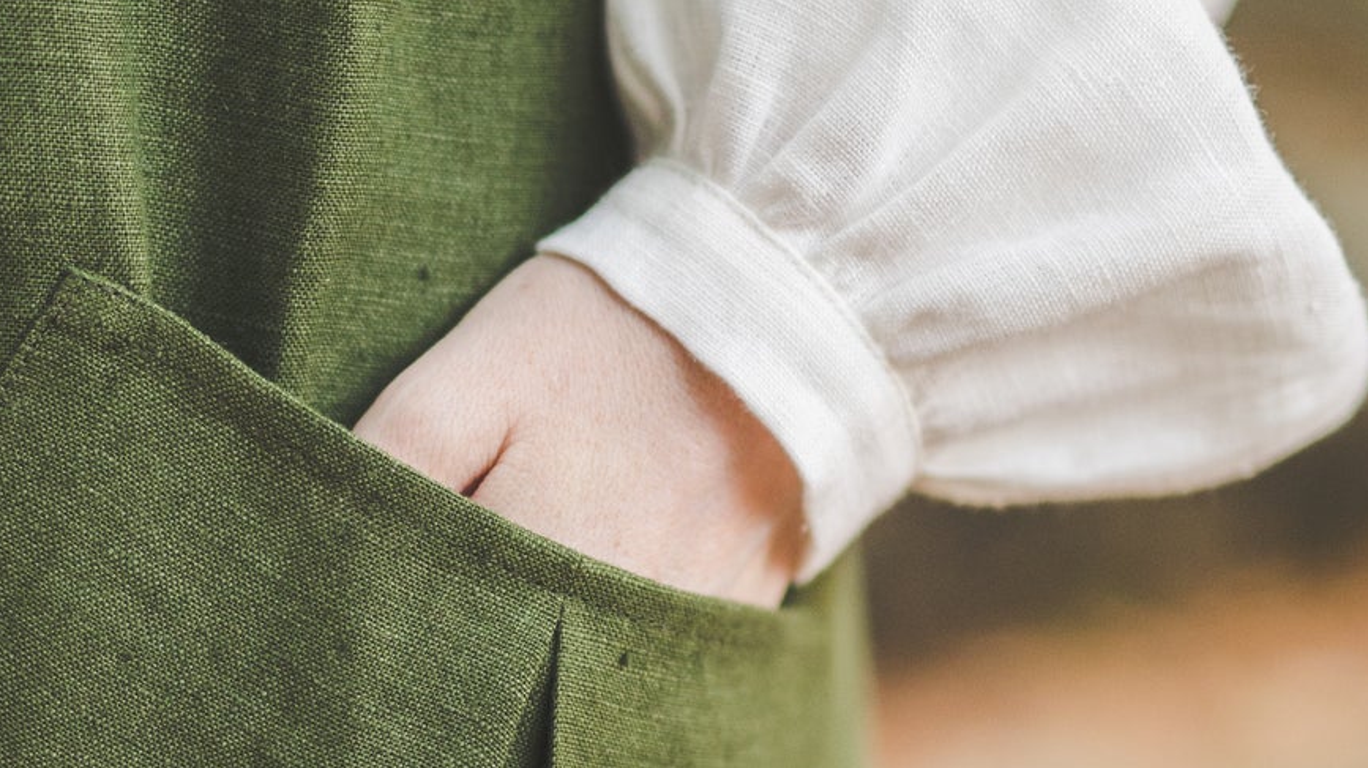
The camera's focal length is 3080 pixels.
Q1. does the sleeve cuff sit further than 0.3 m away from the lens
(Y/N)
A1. Y

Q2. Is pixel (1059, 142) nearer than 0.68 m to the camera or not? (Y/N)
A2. Y

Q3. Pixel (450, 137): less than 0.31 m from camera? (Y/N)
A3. N

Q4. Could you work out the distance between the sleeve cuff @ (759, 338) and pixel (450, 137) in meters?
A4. 0.063 m

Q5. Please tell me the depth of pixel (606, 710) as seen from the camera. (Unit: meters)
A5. 0.493 m

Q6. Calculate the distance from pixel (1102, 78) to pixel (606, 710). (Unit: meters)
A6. 0.129 m

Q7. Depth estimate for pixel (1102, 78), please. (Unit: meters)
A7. 0.496 m

